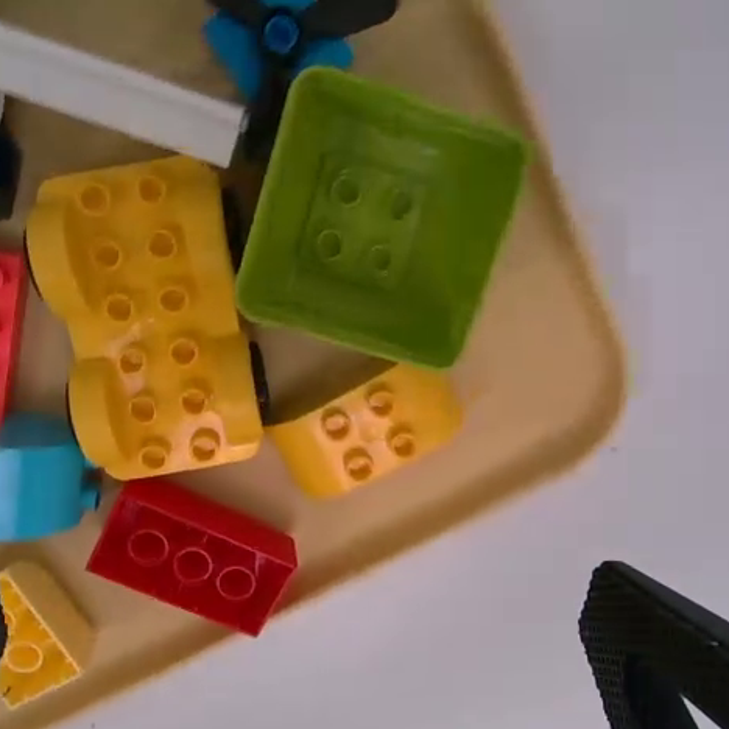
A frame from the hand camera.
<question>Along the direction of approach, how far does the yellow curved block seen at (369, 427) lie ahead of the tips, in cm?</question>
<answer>10.3 centimeters</answer>
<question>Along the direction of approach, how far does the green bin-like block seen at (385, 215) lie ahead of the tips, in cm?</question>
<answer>11.2 centimeters</answer>
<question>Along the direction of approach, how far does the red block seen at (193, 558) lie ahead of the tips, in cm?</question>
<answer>8.9 centimeters</answer>
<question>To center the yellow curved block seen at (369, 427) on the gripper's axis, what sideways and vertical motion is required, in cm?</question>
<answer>2.5 centimeters right and 3.0 centimeters down</answer>
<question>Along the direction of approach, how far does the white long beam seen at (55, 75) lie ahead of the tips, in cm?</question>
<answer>9.5 centimeters</answer>
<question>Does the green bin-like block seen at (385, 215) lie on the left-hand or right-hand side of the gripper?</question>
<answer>Right</answer>
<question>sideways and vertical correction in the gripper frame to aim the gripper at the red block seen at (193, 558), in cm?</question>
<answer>3.4 centimeters left and 7.3 centimeters down</answer>
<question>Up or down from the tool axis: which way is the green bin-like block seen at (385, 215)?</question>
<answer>Up</answer>
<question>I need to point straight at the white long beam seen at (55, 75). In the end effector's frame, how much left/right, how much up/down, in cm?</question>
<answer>5.8 centimeters left and 7.5 centimeters up</answer>
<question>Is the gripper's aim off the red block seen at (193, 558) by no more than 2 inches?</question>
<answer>No</answer>
